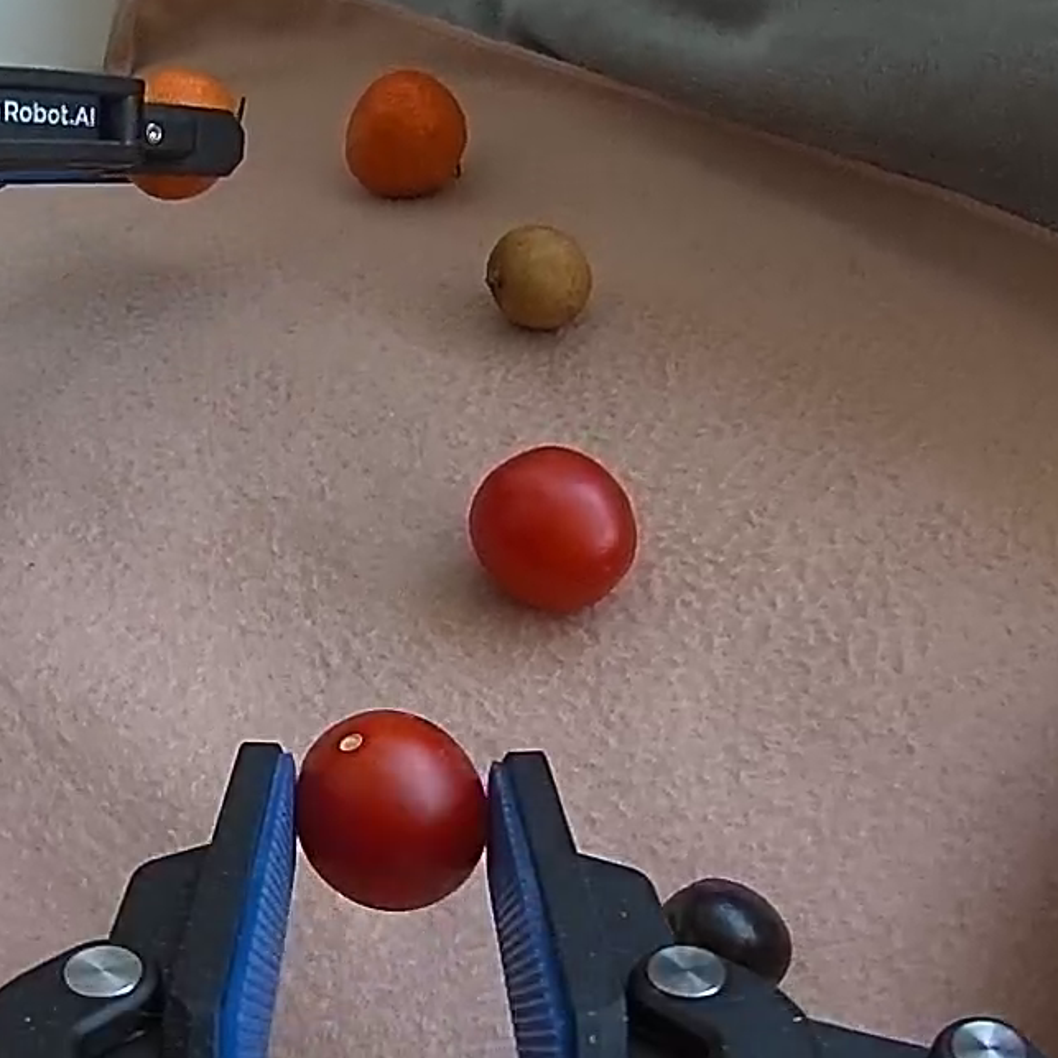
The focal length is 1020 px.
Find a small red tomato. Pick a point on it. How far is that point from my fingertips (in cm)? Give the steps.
Where the fingertips would meet: pixel (387, 801), depth ≈ 12.9 cm
Small red tomato: pixel (385, 787), depth ≈ 11.5 cm
Ahead = object depth - fingertip depth = 11.5 - 12.9 = -1.4 cm
Right of the fingertips ≈ 0.0 cm
Down from the fingertips ≈ -0.6 cm
Total distance = √(ahead² + right² + down²) = √((-1.4)² + 0.0² + (-0.6)²) = 1.5 cm
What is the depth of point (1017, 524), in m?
0.201
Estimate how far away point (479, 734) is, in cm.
18.5
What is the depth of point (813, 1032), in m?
0.071
